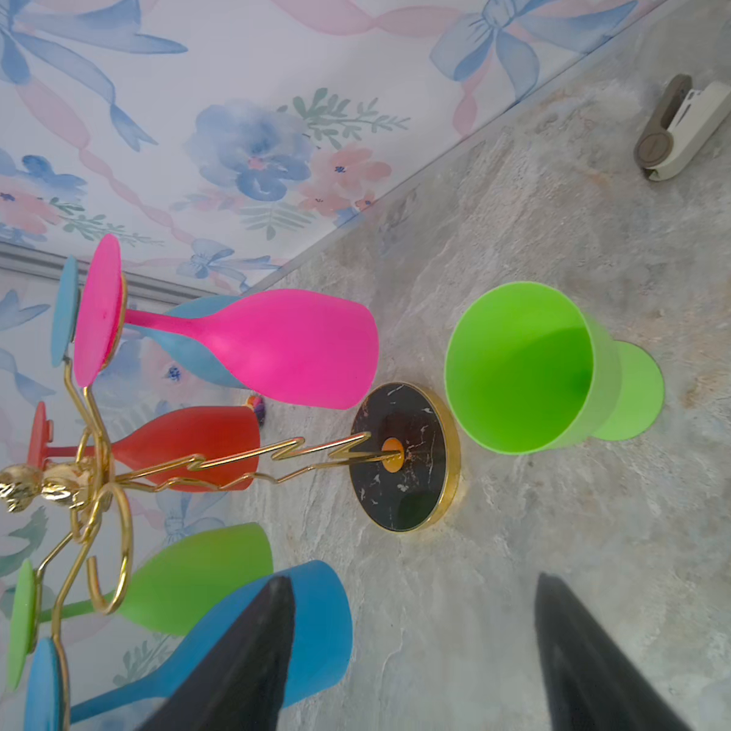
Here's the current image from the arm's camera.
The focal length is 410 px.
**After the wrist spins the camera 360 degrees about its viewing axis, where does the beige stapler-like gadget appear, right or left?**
Right

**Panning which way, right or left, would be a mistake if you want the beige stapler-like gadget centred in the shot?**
Left

